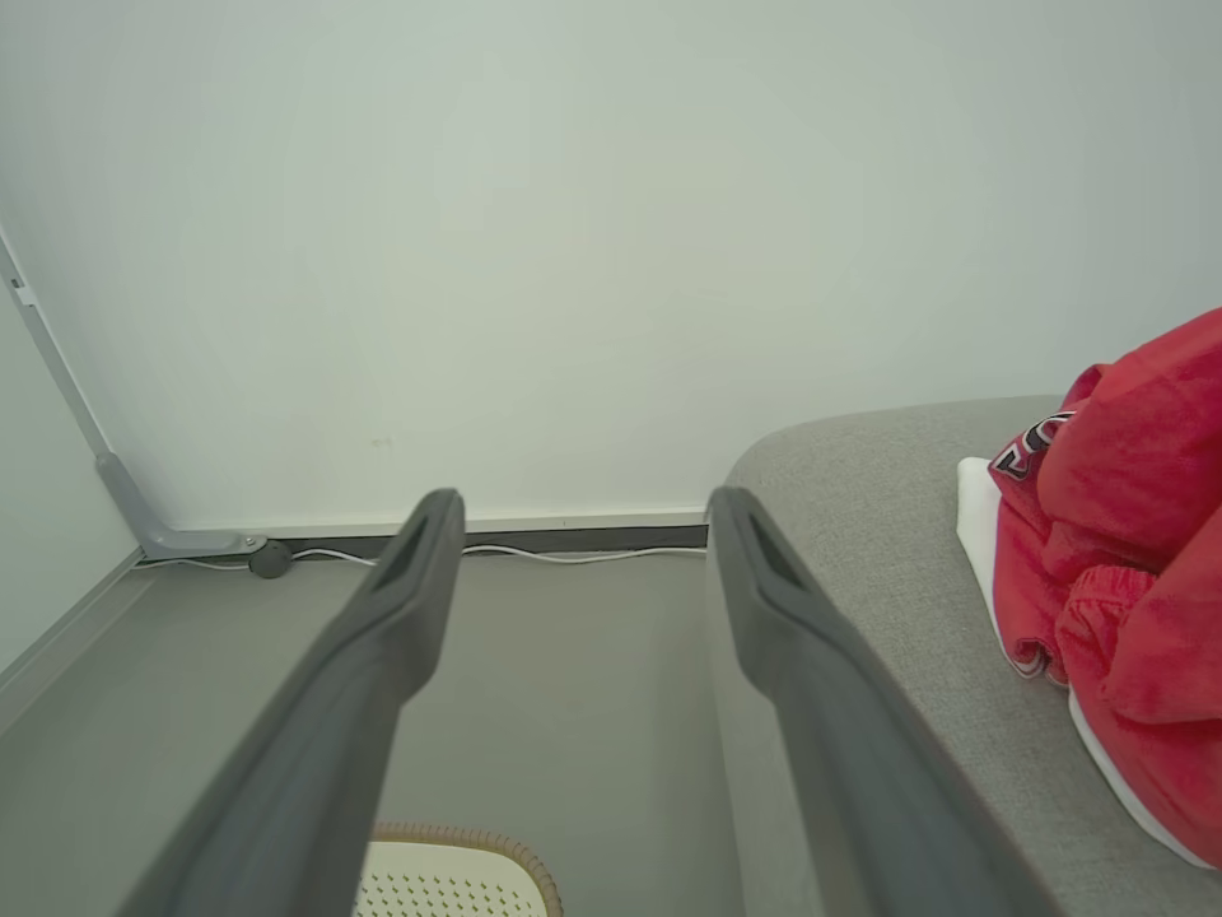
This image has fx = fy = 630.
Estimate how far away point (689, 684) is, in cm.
69.9
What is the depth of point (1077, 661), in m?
0.22
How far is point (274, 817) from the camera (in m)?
0.06
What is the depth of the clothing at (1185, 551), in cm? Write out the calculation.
Physical size: about 17.5 cm
Endpoints: (1185, 325), (1185, 845)
Size in the image = 845 - 325 = 520 px
Depth = focal length * physical size / size in the image = 630 * 17.5 / 520 = 21.2 cm
